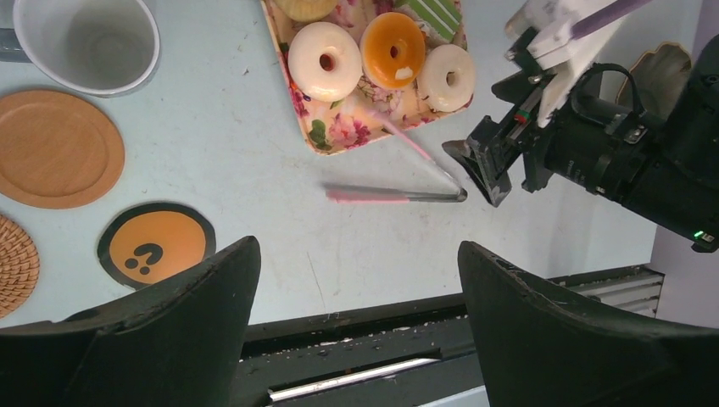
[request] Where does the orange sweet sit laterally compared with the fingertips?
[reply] 3.4 cm right
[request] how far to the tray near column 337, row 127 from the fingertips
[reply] about 24.5 cm
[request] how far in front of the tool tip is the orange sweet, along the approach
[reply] about 26.1 cm
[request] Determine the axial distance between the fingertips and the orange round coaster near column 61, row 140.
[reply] about 13.2 cm
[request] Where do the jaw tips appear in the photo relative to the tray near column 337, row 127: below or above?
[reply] below
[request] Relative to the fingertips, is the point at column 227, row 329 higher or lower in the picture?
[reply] lower
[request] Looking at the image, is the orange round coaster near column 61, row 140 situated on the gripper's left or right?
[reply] left
